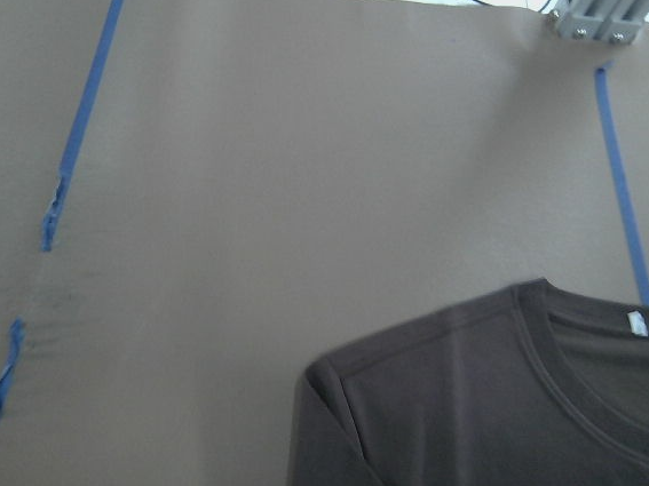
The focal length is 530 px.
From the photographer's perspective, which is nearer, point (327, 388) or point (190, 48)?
point (327, 388)

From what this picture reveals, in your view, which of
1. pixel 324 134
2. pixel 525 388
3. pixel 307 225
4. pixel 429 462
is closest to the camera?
pixel 429 462

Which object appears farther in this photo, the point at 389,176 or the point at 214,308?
the point at 389,176

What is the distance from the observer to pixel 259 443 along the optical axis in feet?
0.873

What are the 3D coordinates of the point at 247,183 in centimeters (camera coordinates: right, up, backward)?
(-4.8, 3.7, -33.1)

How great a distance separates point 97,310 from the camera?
29.0 cm

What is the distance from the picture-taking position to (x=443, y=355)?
29.2cm

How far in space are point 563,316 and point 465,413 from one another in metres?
0.085

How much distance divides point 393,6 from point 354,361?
0.907 ft

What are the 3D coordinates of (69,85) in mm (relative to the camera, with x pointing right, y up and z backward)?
(-169, 105, -354)

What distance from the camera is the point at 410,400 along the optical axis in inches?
11.03

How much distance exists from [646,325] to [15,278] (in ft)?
1.185

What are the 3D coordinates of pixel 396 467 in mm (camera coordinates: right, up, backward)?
(36, -113, -265)

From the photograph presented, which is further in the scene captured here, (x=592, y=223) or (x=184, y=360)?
(x=592, y=223)

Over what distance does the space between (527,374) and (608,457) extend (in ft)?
0.187

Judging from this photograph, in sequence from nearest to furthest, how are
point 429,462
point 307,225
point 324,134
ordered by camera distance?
point 429,462, point 307,225, point 324,134

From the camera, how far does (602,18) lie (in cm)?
39.2

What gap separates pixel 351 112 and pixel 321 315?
0.145 meters

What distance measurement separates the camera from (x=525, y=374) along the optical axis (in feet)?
0.954

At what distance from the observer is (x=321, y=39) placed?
15.28 inches

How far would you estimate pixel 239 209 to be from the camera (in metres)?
0.323

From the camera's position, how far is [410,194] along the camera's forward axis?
0.336 meters

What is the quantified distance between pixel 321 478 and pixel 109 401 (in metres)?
0.114
